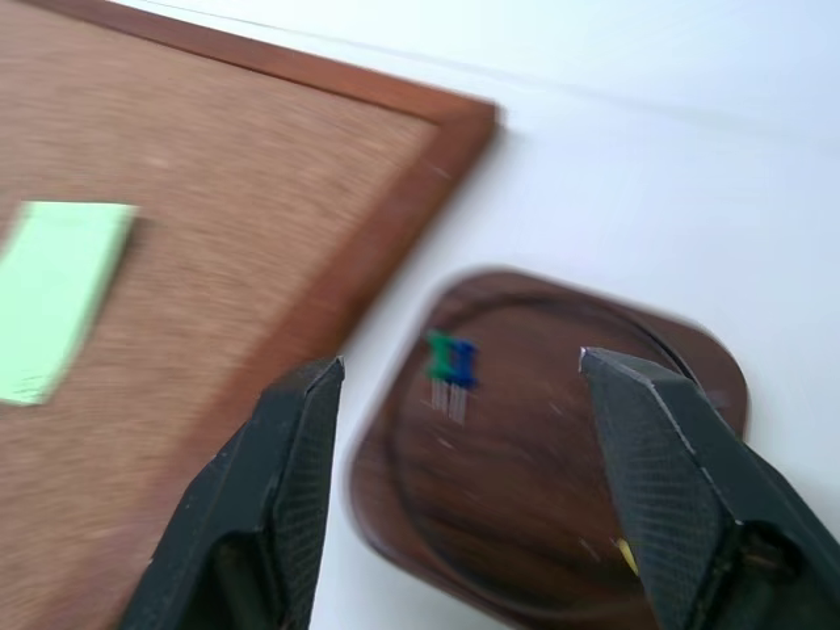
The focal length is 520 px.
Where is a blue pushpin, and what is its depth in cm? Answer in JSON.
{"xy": [462, 379], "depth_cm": 15.0}
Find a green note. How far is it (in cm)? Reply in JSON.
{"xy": [62, 252], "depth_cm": 19.5}
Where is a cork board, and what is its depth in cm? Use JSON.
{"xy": [284, 173], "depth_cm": 21.0}
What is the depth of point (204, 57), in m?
0.263
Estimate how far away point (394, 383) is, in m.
0.152
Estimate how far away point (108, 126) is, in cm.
23.8
